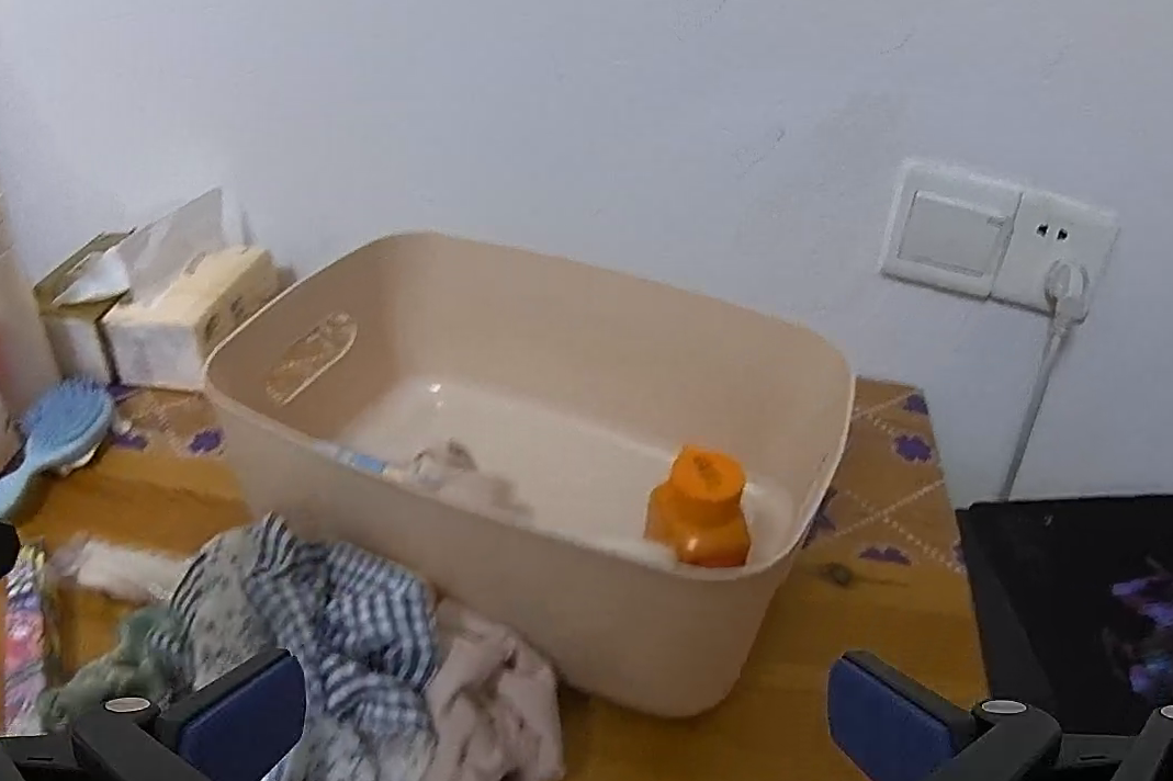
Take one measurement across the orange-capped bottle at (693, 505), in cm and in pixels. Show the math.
Physical span: about 3.9 cm
Endpoints: (649, 500), (742, 511)
Span in the image = sqrt((742 - 649)^2 + (511 - 500)^2) = 94 px
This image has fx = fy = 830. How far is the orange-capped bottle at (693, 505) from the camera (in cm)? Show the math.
Depth = focal length * physical span / span in the image = 830 * 3.9 / 94 = 34.4 cm
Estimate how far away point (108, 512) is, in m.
0.414
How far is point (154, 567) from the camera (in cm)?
36.3
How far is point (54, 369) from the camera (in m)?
0.484
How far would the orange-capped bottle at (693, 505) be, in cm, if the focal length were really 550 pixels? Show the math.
Depth = focal length * physical span / span in the image = 550 * 3.9 / 94 = 22.8 cm
